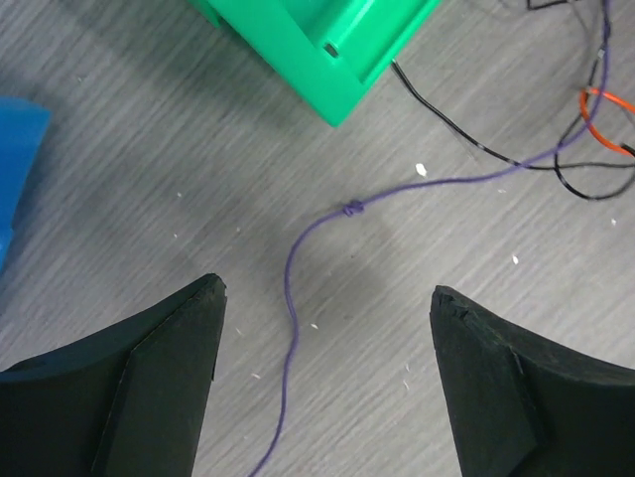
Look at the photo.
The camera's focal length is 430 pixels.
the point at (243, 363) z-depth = 18.9cm
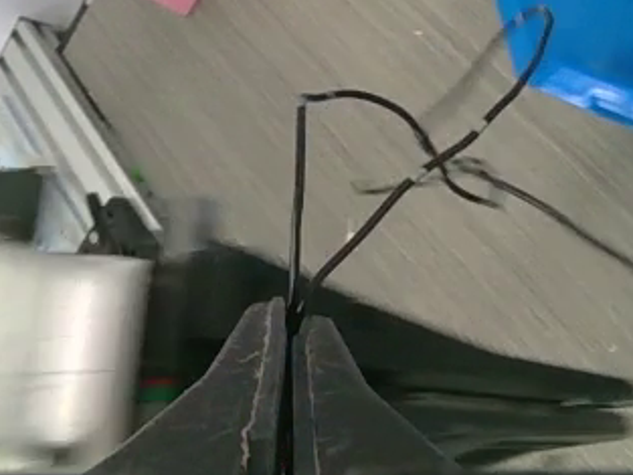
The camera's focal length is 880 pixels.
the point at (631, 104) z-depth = 36.5cm
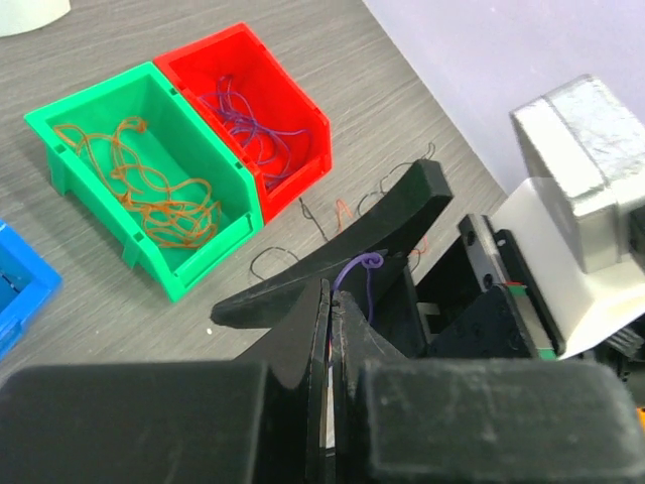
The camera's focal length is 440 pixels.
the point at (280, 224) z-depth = 49.9cm
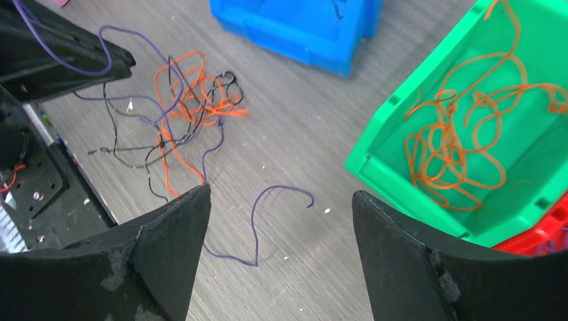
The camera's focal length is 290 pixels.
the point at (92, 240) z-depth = 8.1cm
